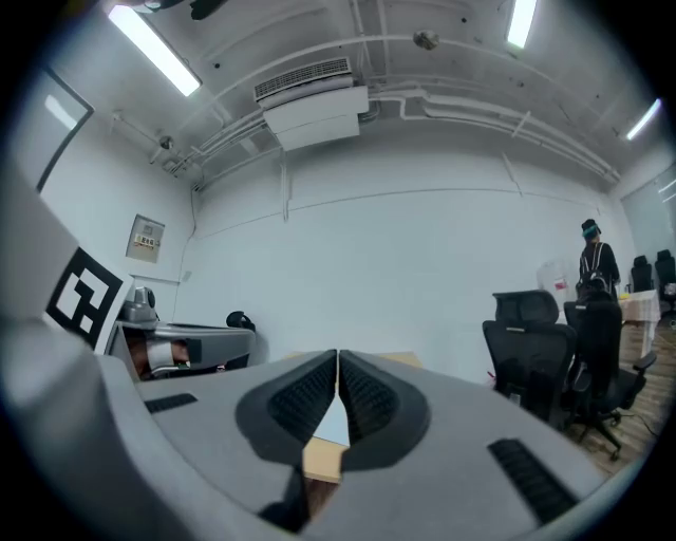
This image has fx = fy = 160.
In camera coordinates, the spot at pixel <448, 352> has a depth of 106.5 centimetres.
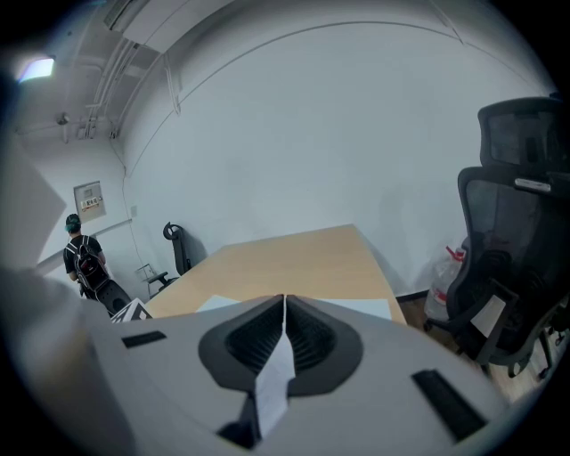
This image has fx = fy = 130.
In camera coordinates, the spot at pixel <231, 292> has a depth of 45.8 centimetres.
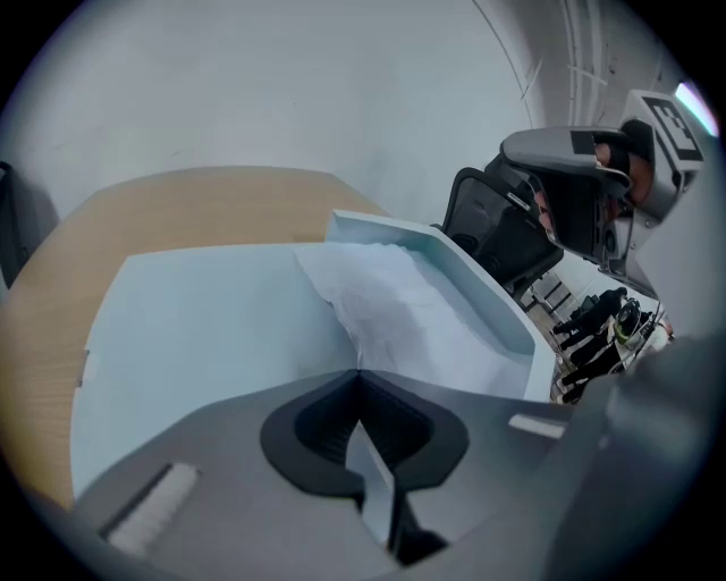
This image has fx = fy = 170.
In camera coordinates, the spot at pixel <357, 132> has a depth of 61.8 centimetres.
